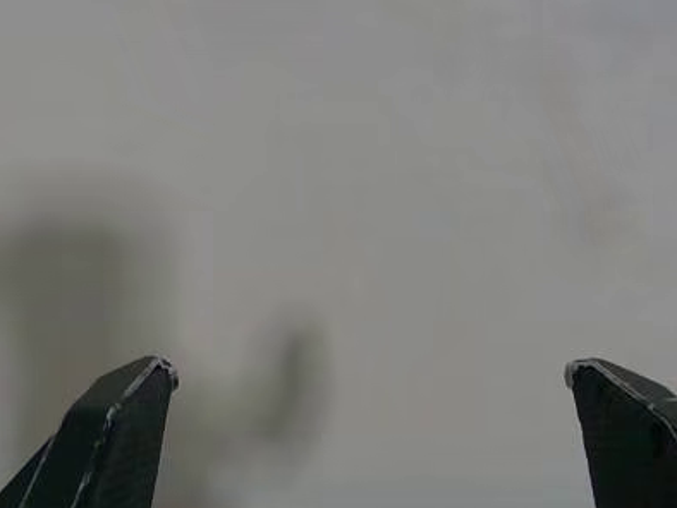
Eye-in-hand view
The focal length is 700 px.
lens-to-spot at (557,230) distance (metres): 0.277
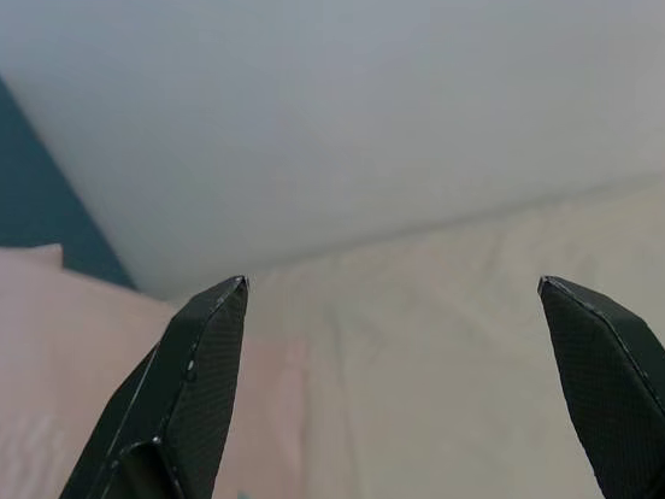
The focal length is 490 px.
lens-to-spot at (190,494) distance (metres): 0.077
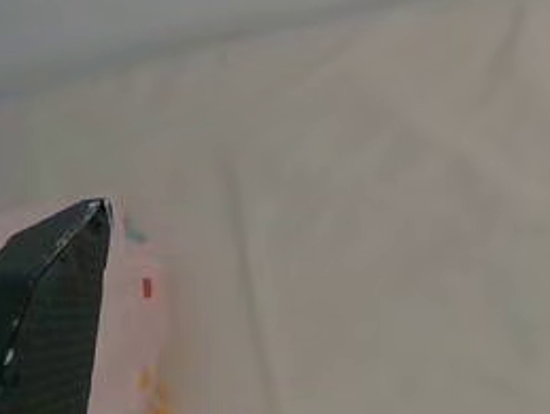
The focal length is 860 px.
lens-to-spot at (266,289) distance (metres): 0.585
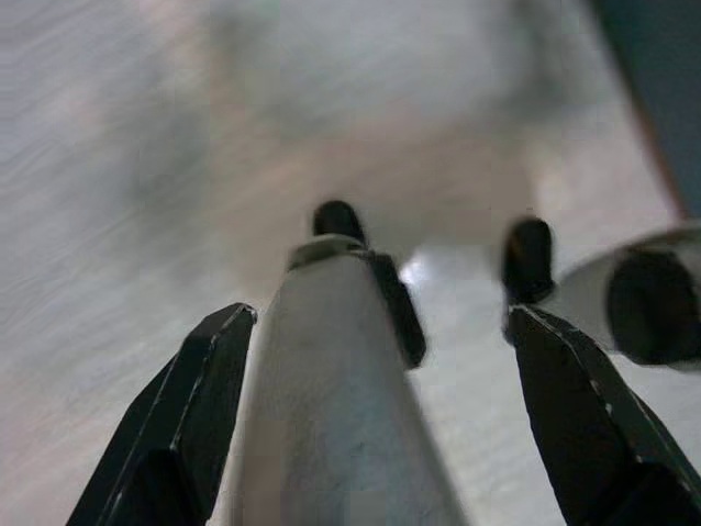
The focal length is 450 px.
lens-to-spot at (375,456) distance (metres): 0.115
